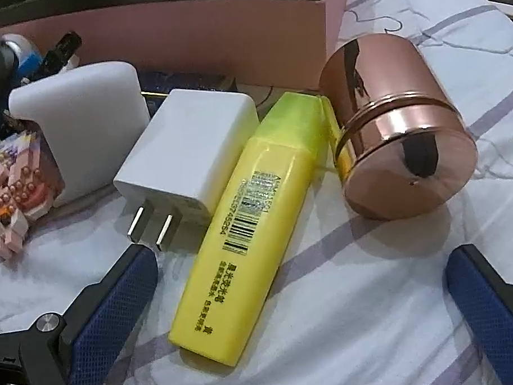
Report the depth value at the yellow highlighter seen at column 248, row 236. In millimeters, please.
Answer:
98 mm or so.
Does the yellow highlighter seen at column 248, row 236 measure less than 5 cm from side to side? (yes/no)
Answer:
Yes.
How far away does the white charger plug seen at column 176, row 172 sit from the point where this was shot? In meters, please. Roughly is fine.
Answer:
0.11 m, roughly.
